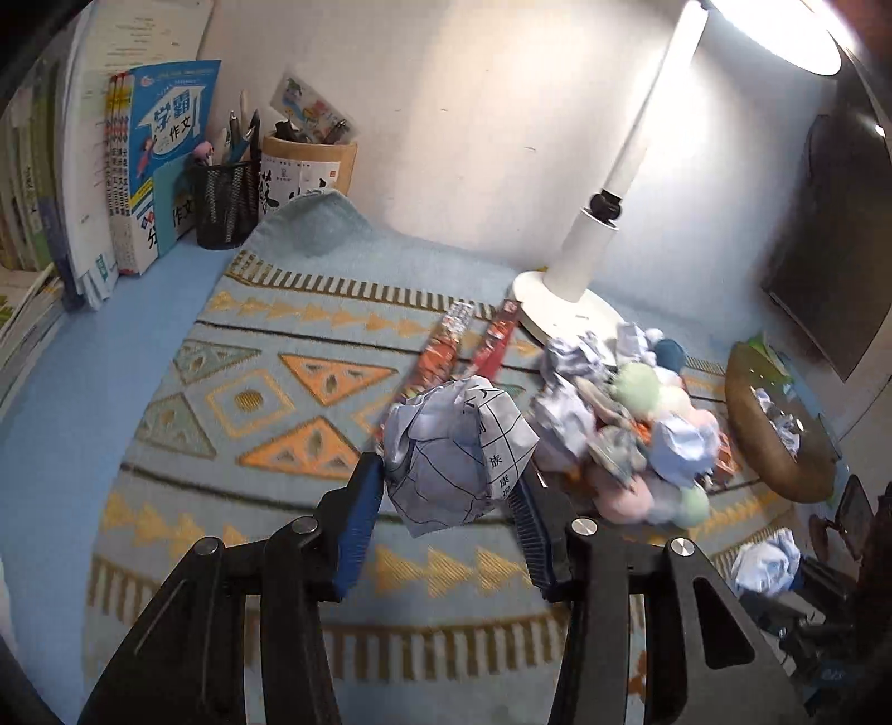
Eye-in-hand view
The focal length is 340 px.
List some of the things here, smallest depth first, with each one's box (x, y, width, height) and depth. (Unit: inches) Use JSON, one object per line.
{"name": "pastel plush toy", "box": [585, 465, 68, 59], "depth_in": 6.8}
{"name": "pastel plush toy", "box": [643, 471, 39, 54], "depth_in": 7.1}
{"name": "pastel plush toy", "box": [672, 484, 38, 44], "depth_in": 7.1}
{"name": "patterned tablecloth", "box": [83, 243, 706, 482], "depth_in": 7.7}
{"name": "pastel plush toy", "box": [653, 385, 41, 34], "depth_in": 9.1}
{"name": "pastel plush toy", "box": [608, 362, 52, 59], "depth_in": 9.3}
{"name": "black mesh pen holder", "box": [190, 161, 70, 89], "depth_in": 10.3}
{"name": "pastel plush toy", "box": [653, 339, 33, 35], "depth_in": 10.3}

